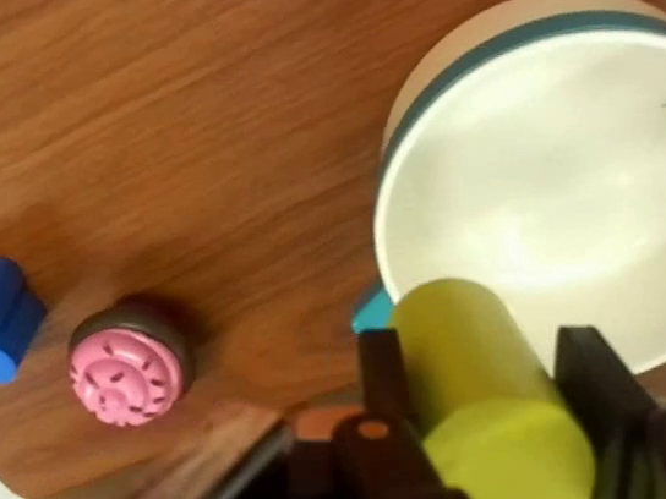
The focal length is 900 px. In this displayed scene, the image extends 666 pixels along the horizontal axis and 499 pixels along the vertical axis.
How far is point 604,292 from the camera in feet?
1.09

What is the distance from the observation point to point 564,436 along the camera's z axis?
5.06 inches

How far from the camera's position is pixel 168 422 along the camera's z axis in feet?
1.34

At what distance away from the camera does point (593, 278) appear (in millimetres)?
340

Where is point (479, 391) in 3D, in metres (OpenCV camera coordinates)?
(0.023, 0.022, 0.140)

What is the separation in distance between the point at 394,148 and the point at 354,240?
0.09m

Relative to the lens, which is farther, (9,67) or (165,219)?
(165,219)

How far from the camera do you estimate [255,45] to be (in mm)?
318

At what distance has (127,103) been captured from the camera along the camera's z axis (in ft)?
1.09

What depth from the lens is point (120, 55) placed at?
323 mm

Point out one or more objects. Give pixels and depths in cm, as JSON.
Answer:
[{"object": "yellow cylinder", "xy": [496, 410], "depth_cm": 13.5}, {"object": "pot", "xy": [588, 170], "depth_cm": 33.1}]

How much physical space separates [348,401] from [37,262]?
0.14 m

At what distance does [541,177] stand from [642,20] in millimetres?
87

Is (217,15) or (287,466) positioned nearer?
(287,466)

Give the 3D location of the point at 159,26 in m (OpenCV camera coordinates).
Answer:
(-0.060, -0.078, 0.316)

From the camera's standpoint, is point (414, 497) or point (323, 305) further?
point (323, 305)

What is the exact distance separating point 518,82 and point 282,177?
0.09 meters

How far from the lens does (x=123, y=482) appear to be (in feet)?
1.41
